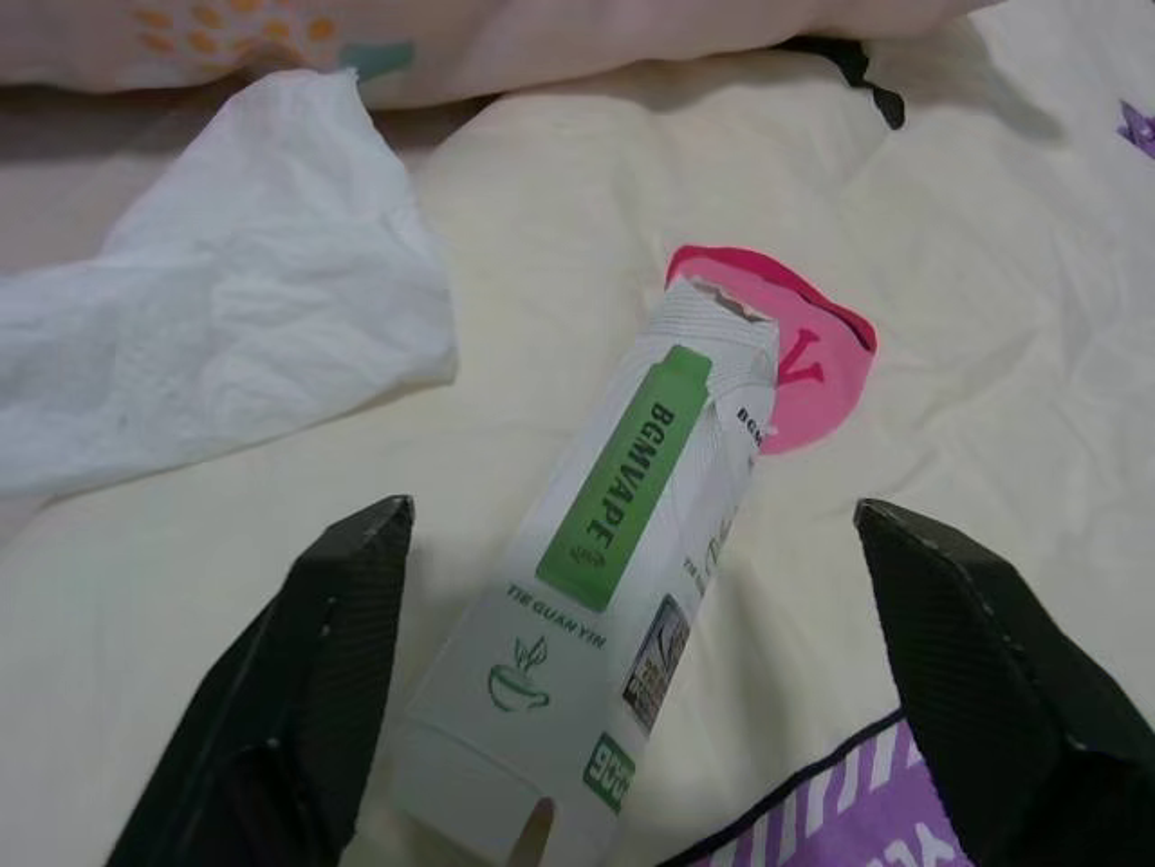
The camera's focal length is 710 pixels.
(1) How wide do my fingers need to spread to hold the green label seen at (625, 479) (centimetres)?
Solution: 1.5cm.
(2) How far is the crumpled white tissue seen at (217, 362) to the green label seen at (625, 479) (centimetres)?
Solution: 9.1cm.
